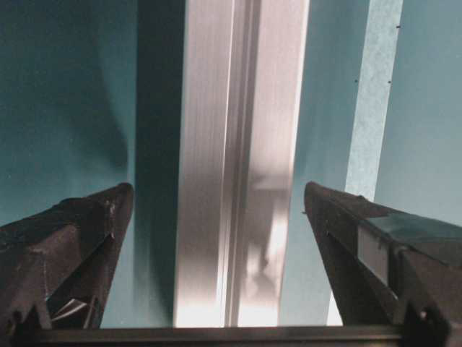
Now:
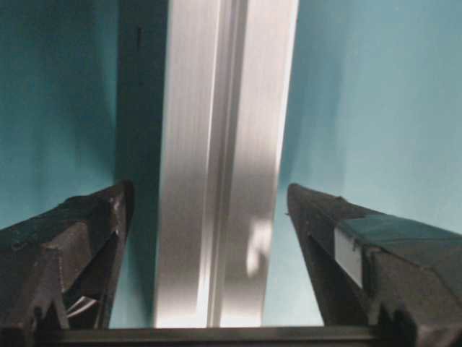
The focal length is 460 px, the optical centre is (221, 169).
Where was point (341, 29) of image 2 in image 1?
[443, 34]
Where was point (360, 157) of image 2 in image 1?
[460, 159]
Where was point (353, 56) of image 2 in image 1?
[454, 60]
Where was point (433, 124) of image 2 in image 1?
out of view
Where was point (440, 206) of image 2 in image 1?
out of view
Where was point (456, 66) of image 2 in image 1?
out of view
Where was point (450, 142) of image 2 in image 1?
out of view
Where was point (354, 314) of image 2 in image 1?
on the gripper
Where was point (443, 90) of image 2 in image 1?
out of view
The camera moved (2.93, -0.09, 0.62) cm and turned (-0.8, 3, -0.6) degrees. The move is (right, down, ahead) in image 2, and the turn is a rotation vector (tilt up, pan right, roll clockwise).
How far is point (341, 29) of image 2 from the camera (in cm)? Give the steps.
In image 1: (443, 34)
Lens distortion: small
Corrected for the turn = (443, 34) rotated by (0.8, -3, 0.6) degrees = (416, 32)
Parallax in x = 416 - 341 = 75 px
Pixels from centre = 416 - 221 = 195 px
Depth = (focal length * move right - pixels from centre * move ahead) / parallax = (460 * 2.93 - 195 * 0.62) / 75 = (1347.8 - 120.9) / 75 = 1226.9 / 75 = 16.4 cm
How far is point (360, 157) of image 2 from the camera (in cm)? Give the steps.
In image 1: (460, 159)
Lens distortion: small
Corrected for the turn = (460, 159) rotated by (0.8, -3, 0.6) degrees = (430, 155)
Parallax in x = 430 - 360 = 70 px
Pixels from centre = 430 - 221 = 209 px
Depth = (focal length * move right - pixels from centre * move ahead) / parallax = (460 * 2.93 - 209 * 0.62) / 70 = (1347.8 - 129.58) / 70 = 1218.22 / 70 = 17.4 cm
